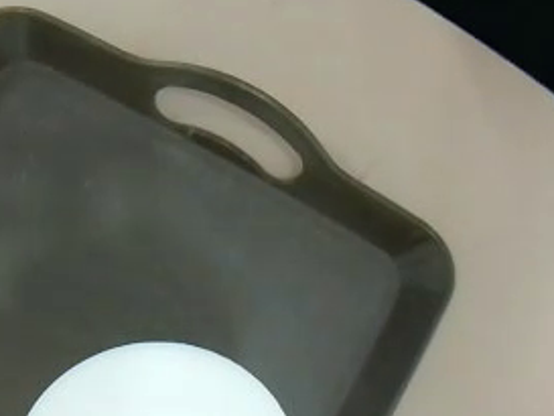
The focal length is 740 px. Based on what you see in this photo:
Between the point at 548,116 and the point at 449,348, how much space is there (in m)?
0.159

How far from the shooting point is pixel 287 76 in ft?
1.340

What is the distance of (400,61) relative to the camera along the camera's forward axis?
1.397 feet

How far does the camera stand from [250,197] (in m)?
0.394

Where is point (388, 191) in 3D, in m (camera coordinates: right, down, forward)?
(0.063, -0.010, 0.416)

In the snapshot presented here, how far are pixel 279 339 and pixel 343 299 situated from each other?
0.139ft

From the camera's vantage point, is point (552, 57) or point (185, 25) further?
point (552, 57)

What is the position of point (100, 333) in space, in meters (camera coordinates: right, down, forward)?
(-0.091, 0.064, 0.369)

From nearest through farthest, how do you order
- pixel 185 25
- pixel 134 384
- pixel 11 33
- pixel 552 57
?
pixel 134 384 < pixel 11 33 < pixel 185 25 < pixel 552 57

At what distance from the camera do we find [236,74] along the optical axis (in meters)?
0.401

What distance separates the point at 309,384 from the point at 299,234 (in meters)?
0.081

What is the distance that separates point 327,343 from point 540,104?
0.670ft

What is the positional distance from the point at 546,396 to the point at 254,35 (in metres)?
0.276

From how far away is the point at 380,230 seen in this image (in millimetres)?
399

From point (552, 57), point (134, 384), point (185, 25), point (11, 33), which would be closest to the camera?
point (134, 384)

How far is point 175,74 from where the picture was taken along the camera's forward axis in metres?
0.362

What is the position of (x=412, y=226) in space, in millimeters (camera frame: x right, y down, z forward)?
(73, 8, 391)

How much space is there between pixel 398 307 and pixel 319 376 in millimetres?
58

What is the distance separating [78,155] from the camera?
375mm

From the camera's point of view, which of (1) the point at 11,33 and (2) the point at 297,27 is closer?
(1) the point at 11,33

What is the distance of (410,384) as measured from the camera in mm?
409

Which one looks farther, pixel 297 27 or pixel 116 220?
pixel 297 27

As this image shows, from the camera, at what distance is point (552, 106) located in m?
0.449
